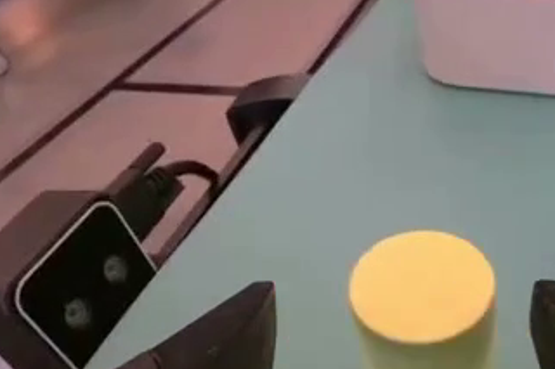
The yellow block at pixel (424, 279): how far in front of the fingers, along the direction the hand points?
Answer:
1.0 centimeters.
